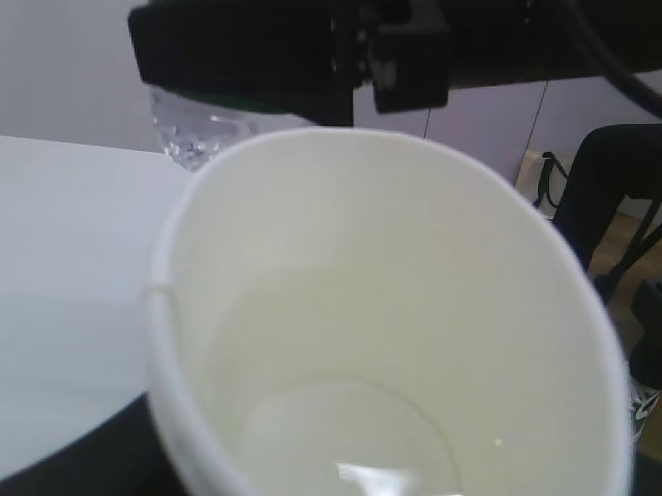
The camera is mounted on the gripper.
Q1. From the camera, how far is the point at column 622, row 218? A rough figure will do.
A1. I'd estimate 2101 millimetres.

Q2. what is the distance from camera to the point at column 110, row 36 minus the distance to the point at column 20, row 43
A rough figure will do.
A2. About 145 millimetres further away.

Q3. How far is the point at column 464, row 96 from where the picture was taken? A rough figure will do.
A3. Its depth is about 1841 millimetres.

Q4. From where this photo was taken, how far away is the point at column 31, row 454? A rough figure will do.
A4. Roughly 205 millimetres.

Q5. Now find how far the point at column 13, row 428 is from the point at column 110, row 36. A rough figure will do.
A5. Best guess: 750 millimetres.

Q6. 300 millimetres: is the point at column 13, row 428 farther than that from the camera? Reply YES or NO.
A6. NO

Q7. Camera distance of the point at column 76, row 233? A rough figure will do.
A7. Roughly 339 millimetres.

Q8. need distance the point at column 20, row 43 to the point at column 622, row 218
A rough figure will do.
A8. 2153 millimetres or so.

